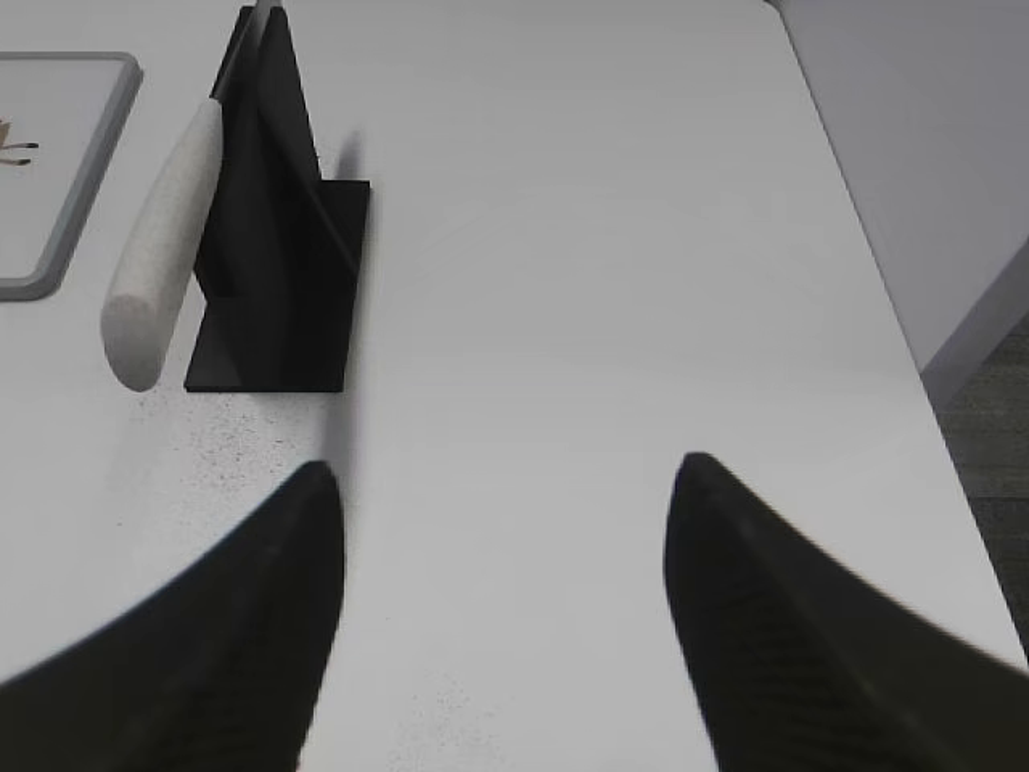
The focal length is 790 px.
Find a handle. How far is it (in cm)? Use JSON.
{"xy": [155, 266], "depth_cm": 25.2}
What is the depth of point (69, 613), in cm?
33.3
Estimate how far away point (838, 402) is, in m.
0.406
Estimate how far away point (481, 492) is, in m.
0.370
